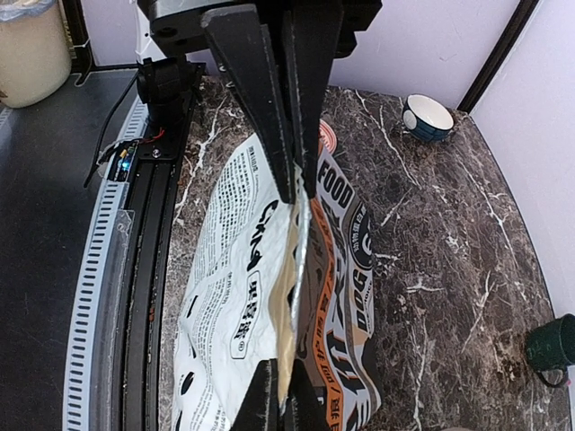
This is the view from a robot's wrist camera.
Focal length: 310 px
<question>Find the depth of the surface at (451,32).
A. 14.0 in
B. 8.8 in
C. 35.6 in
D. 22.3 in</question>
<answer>D</answer>
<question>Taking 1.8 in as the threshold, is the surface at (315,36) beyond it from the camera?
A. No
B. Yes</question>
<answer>B</answer>
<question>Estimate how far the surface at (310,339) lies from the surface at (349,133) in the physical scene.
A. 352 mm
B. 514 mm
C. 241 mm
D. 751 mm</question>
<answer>B</answer>
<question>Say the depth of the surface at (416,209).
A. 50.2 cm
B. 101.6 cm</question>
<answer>A</answer>
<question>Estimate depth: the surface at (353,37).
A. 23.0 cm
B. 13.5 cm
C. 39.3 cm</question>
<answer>B</answer>
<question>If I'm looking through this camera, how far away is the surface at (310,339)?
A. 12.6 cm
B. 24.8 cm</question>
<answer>A</answer>
